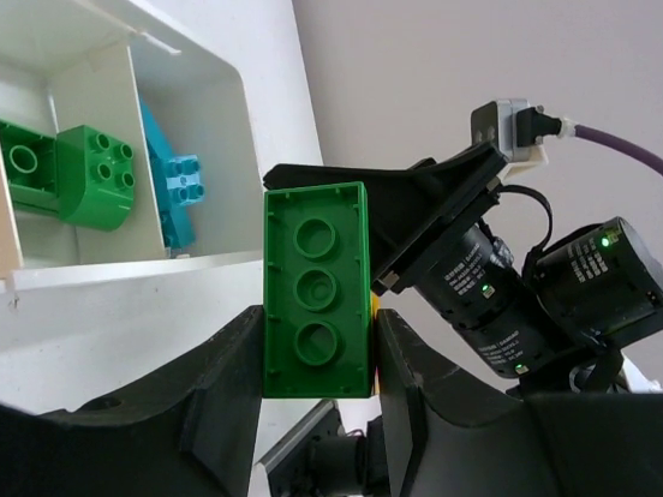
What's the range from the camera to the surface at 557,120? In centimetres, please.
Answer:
Around 28.9 centimetres.
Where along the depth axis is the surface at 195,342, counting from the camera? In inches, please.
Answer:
I'd estimate 15.0 inches.
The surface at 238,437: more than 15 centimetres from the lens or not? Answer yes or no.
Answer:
No
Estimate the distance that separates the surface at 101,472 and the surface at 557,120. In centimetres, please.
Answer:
They're about 30.9 centimetres apart.
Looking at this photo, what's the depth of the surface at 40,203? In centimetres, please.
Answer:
It's roughly 24.1 centimetres from the lens.
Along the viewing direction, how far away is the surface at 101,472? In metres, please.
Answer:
About 0.050 metres.
